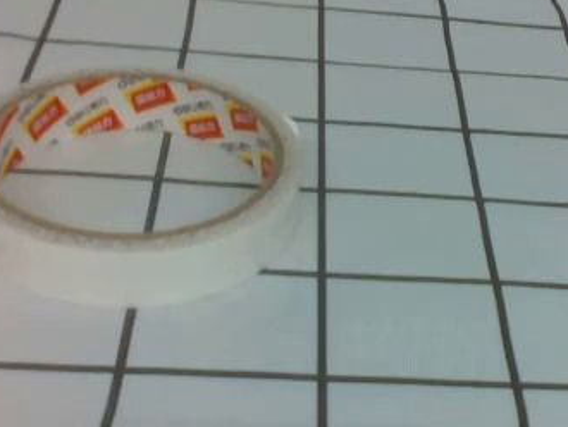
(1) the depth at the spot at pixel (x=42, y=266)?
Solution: Approximately 269 millimetres.
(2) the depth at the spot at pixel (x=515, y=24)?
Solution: Approximately 426 millimetres.
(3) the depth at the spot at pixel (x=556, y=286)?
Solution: Approximately 291 millimetres.
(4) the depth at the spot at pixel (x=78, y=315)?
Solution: Approximately 269 millimetres.
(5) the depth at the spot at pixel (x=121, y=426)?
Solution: Approximately 241 millimetres.
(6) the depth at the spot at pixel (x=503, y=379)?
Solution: Approximately 260 millimetres.
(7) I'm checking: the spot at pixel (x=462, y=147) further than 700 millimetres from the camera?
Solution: No.
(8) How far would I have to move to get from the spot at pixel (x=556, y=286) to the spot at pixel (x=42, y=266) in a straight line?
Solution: About 140 millimetres apart.
